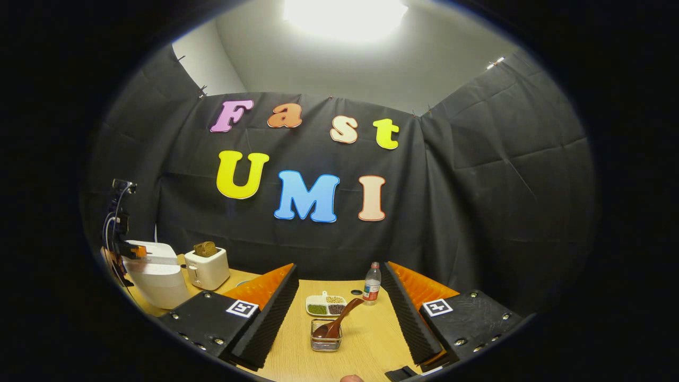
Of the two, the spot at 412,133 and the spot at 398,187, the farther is the spot at 412,133.
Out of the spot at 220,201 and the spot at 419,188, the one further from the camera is the spot at 419,188.
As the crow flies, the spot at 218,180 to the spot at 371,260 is 1071 mm.
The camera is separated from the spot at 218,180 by 838 mm.
